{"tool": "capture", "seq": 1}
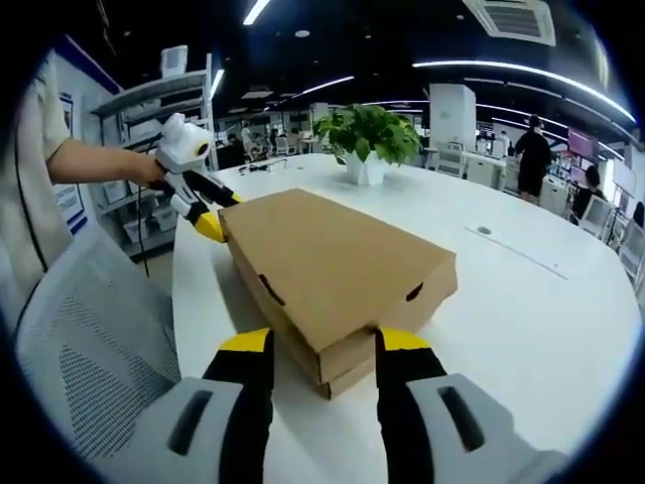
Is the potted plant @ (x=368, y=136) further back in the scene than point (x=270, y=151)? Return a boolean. False
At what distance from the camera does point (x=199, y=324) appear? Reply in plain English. Close to 0.22 m.
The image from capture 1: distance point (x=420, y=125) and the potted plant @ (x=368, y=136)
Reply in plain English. Looks like 5.56 m.
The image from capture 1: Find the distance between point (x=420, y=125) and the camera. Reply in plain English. 4.74 m.
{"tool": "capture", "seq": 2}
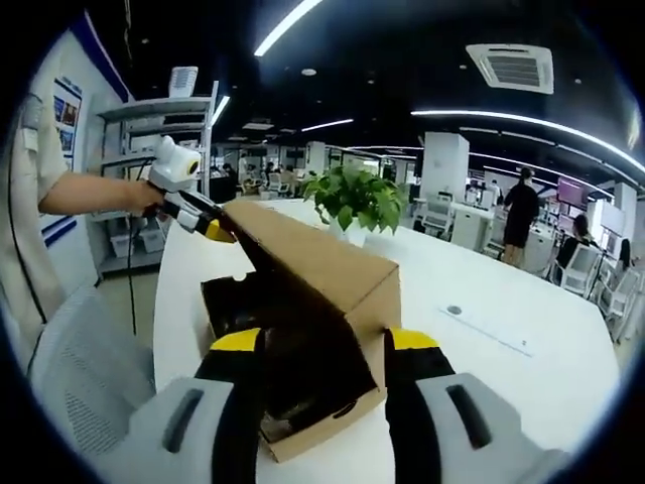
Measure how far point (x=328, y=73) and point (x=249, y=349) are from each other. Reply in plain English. My estimate is 3.71 m.
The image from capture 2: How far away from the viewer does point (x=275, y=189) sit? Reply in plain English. Close to 5.60 m.
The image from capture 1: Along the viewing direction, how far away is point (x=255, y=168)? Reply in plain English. Estimated at 1.21 m.
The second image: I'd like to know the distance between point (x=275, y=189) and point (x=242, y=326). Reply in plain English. They're about 5.62 m apart.
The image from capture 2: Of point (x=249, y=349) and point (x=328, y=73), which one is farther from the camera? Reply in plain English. It's point (x=328, y=73).
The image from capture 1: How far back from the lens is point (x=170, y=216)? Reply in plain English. About 1.94 m.
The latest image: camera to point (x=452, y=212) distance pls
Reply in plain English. It's roughly 2.75 m from the lens.
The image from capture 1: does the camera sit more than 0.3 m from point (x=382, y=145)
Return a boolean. True
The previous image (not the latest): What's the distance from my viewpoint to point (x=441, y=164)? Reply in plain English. About 2.79 m.
